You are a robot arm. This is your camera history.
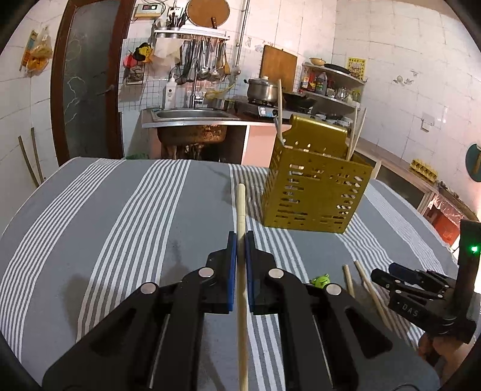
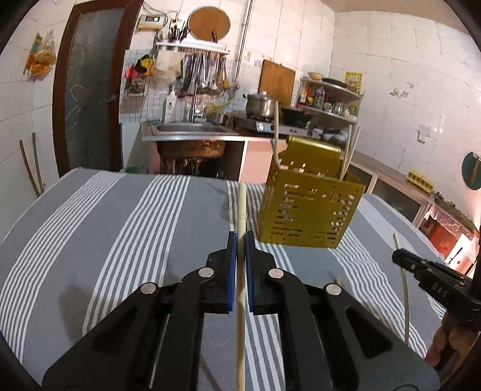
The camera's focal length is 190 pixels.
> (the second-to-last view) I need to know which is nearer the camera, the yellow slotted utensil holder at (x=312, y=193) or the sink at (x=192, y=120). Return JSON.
{"value": "yellow slotted utensil holder"}
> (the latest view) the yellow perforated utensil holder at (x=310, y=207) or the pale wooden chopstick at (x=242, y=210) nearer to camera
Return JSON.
{"value": "pale wooden chopstick"}
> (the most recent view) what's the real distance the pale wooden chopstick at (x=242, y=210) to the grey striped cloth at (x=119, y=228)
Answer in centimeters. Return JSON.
{"value_cm": 23.1}
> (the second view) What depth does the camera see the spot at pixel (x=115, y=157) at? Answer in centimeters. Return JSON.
{"value_cm": 126.1}
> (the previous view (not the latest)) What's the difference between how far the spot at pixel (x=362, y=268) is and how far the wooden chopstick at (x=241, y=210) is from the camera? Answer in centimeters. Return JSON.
{"value_cm": 7.5}
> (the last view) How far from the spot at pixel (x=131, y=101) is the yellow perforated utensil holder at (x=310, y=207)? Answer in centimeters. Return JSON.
{"value_cm": 145.6}
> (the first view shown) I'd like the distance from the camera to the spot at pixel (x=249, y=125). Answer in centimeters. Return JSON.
{"value_cm": 108.2}
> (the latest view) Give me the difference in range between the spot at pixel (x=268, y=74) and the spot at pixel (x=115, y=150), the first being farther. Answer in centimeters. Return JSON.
{"value_cm": 30.2}
